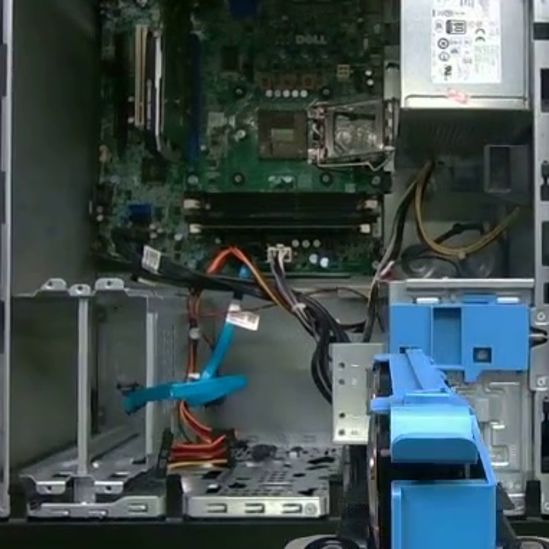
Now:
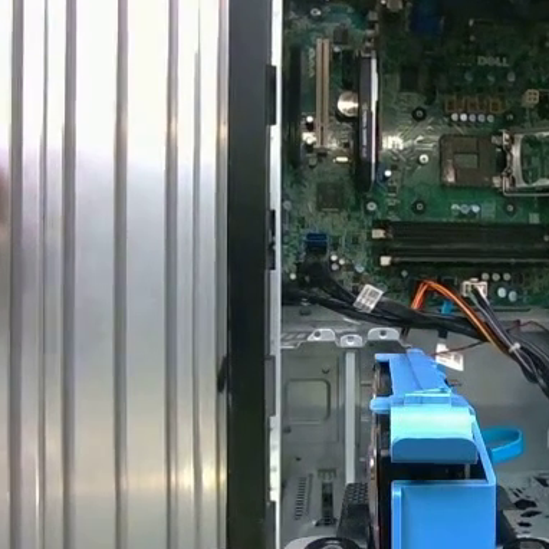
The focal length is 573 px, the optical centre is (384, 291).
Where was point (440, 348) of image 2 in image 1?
[232, 308]
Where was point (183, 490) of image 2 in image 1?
hidden
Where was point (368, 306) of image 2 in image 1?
[153, 267]
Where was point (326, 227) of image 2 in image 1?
[151, 199]
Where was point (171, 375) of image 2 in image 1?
hidden
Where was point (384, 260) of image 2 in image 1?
[193, 228]
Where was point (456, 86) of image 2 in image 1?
[274, 65]
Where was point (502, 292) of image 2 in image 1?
[313, 258]
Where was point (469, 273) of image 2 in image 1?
[279, 240]
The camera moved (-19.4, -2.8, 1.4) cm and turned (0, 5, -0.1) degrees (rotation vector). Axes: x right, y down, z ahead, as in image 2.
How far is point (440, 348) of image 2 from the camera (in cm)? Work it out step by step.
Same point in image 1: (232, 308)
Lens distortion: small
Corrected for the turn = (232, 308) rotated by (0, -5, 0.1) degrees = (177, 308)
Disparity in x = 177 - 440 = -263 px
Pixels from centre = 177 - 384 = -207 px
Depth = (focal length × move right - pixels from centre × move ahead) / disparity = (573 × (-19.4) - (-207) × 1.4) / (-263) = (-11116.2 - (-289.8)) / (-263) = -10826.4 / (-263) = 41.2 cm
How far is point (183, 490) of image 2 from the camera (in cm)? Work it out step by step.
Same point in image 1: hidden, so can't triangulate
Estimated depth ≈ 45.6 cm
